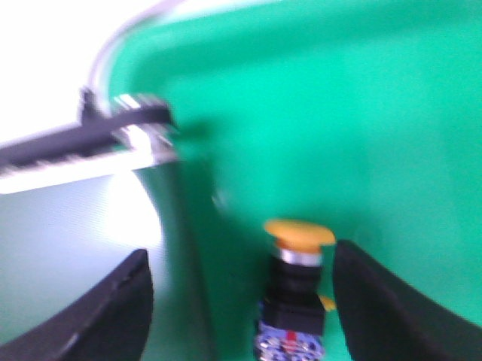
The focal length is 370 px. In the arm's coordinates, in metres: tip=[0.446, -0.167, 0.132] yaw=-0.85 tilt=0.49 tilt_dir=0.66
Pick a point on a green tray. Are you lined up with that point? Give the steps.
Green tray: at (330, 113)
Going straight down, the gripper lands at: (242, 247)
Offset right in the image ~ 0.057 m
Offset up in the image ~ 0.082 m
Image right, in the arm's axes = (cos(yaw), sin(yaw)) = (cos(-0.85), sin(-0.85)) = (0.660, -0.751)
Image up, in the arm's axes = (-sin(yaw), cos(yaw)) = (0.751, 0.660)
Move = offset right * image right + offset up * image up = 0.057 * (0.660, -0.751) + 0.082 * (0.751, 0.660) = (0.099, 0.011) m
New position = tip + move = (0.446, -0.167) + (0.099, 0.011) = (0.545, -0.156) m
Length of the move = sqrt(0.099**2 + 0.011**2) = 0.100 m
Lined up (within 0.02 m)? 0.100 >= 0.02, so no
